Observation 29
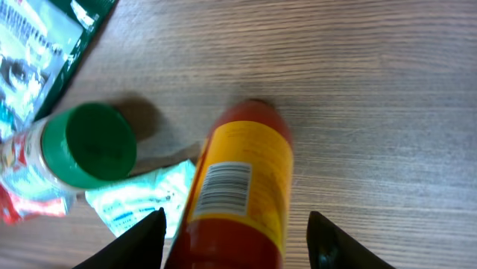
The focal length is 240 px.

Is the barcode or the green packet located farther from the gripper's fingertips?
The green packet.
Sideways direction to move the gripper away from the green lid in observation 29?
Right.
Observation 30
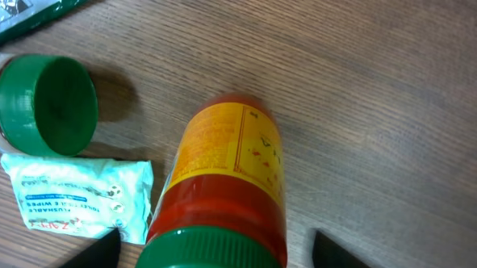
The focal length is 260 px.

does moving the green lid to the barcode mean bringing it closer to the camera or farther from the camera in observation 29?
Closer.
